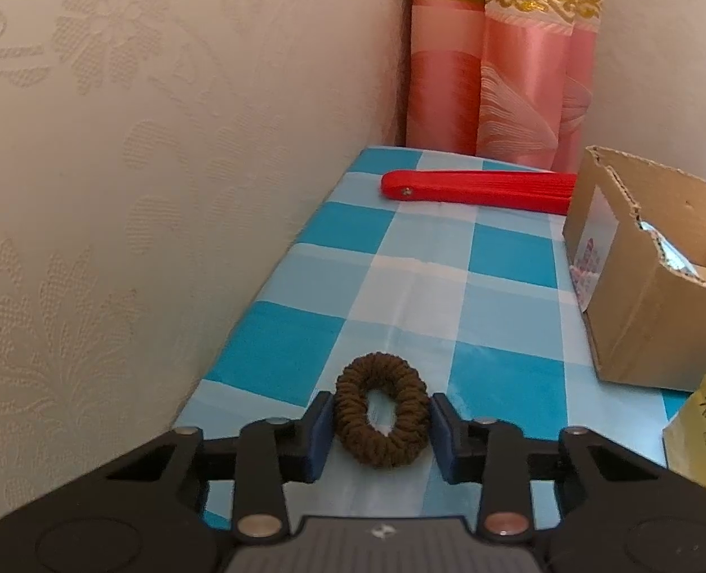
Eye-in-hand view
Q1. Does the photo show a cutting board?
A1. No

Q2. Check whether the camera can see a brown hair scrunchie.
A2. Yes

Q3. Do you have the blue checked tablecloth in sight?
A3. Yes

